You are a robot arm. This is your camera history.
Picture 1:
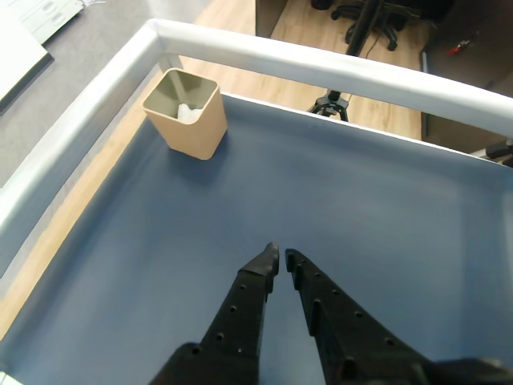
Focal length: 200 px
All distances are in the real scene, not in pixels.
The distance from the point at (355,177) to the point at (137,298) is 29.3 centimeters.
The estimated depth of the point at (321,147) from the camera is 27.2 centimeters.
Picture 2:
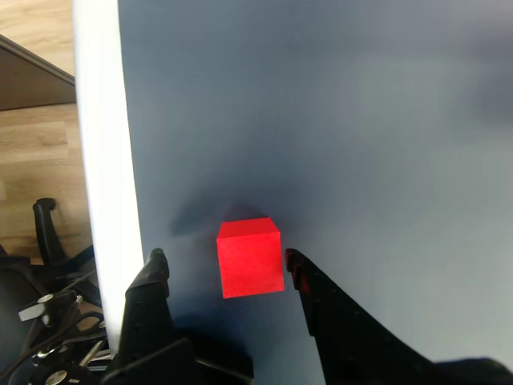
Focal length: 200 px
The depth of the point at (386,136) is 16.9 centimeters.
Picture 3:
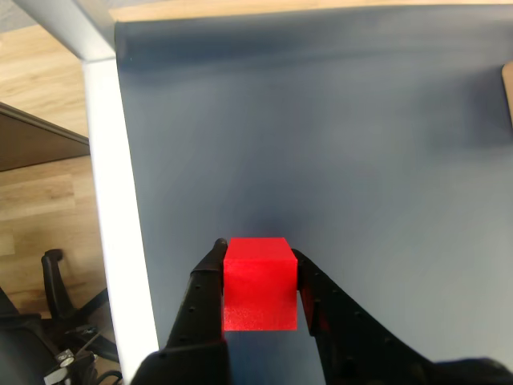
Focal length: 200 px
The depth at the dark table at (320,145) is 20.1 centimeters.
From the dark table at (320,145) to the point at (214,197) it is 12.0 centimeters.
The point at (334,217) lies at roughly 19.8 centimeters from the camera.
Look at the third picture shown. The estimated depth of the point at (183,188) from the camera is 19.6 centimeters.
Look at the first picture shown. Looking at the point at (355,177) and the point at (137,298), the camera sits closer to the point at (137,298).
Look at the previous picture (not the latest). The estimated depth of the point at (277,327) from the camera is 17.7 centimeters.
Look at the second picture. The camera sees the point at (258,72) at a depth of 16.3 centimeters.
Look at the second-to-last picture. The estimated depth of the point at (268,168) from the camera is 16.8 centimeters.
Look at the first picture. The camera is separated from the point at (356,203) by 24.4 centimeters.
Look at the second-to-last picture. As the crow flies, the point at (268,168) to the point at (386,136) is 10.4 centimeters.
